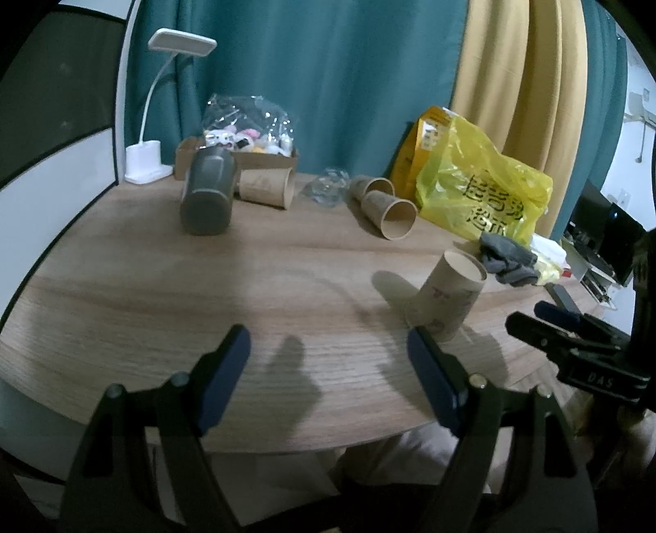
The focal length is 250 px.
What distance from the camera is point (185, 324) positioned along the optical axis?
193mm

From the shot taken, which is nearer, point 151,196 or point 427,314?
point 427,314

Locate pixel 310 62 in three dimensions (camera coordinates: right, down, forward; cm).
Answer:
(-4.1, -47.3, 43.9)

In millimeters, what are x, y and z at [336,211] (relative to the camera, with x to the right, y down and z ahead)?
(15, -101, 450)

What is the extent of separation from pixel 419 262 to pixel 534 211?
0.319 m

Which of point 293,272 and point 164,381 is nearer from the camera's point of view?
point 164,381

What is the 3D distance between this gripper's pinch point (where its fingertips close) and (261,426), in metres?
0.089

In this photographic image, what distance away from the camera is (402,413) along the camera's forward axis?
170 millimetres

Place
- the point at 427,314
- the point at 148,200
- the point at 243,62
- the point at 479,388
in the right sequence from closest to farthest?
the point at 479,388, the point at 427,314, the point at 148,200, the point at 243,62

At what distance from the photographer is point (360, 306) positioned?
26.4 centimetres

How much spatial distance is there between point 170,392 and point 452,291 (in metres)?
0.222

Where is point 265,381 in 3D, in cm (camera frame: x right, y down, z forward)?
(-4.8, 8.7, 17.2)

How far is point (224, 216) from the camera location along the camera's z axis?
0.958 ft

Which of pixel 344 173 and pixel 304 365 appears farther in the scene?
pixel 344 173

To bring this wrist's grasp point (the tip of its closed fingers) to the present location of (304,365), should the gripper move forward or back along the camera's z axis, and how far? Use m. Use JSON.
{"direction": "forward", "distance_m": 0.062}

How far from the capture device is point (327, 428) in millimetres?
152

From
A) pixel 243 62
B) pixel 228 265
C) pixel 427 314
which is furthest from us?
pixel 243 62

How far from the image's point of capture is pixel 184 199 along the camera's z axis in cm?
26.0

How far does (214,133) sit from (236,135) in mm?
50

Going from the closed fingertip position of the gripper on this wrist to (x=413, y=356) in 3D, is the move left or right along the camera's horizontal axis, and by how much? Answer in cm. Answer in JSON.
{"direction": "right", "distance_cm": 3.8}

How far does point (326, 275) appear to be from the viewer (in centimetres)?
29.4

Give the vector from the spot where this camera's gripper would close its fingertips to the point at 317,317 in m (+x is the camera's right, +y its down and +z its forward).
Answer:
(-0.010, 0.014, 0.108)

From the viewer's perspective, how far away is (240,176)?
1.255 feet

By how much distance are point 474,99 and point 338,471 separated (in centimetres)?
96.2

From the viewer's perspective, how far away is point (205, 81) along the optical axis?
0.395 meters

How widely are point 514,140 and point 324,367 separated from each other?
37.06 inches

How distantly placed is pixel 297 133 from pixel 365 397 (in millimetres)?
587
